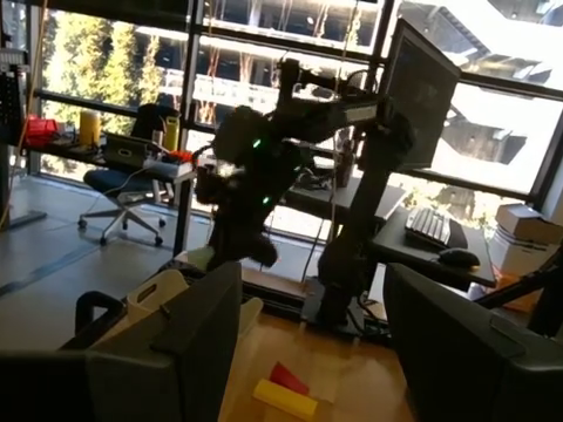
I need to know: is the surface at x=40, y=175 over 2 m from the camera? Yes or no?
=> yes
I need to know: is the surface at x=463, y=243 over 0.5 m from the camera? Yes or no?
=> yes
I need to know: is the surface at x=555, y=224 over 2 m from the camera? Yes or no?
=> yes
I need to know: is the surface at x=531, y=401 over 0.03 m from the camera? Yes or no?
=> yes
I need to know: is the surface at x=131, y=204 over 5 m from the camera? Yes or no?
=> no
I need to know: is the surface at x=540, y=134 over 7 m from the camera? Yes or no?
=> no
